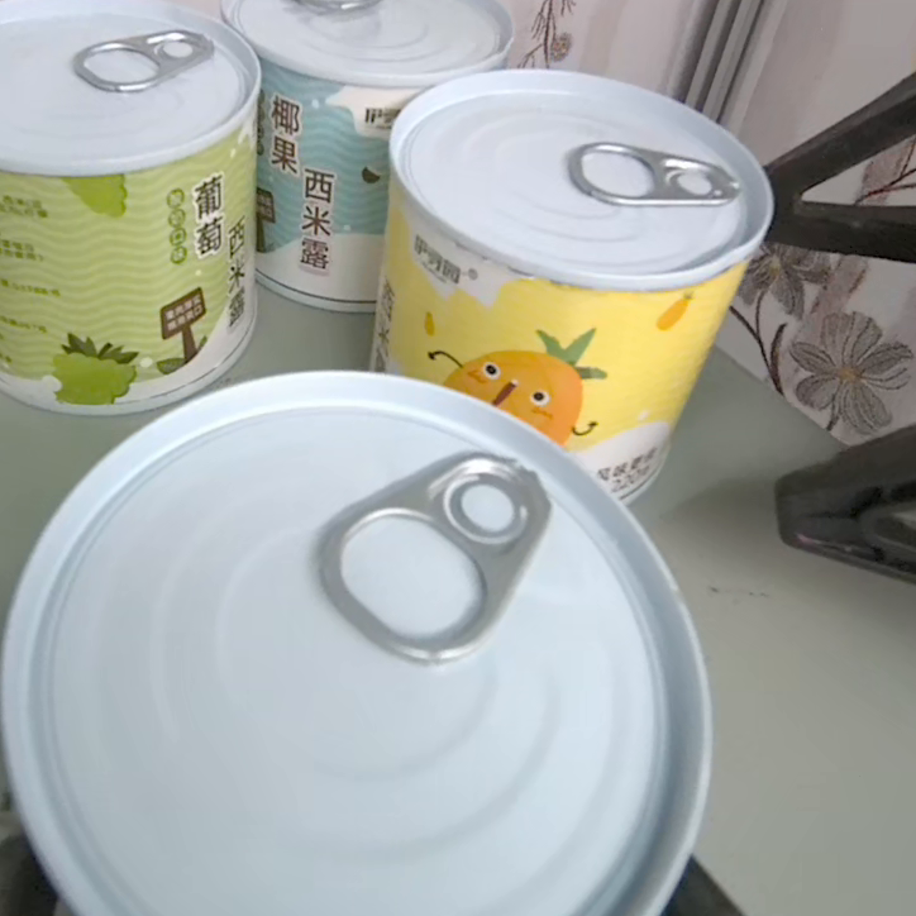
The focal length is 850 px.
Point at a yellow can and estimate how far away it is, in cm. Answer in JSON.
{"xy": [580, 210], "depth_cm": 16.2}
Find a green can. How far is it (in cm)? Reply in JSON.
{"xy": [74, 99], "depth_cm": 17.6}
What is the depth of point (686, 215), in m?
0.16
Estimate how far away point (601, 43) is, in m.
0.70
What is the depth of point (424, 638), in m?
0.09
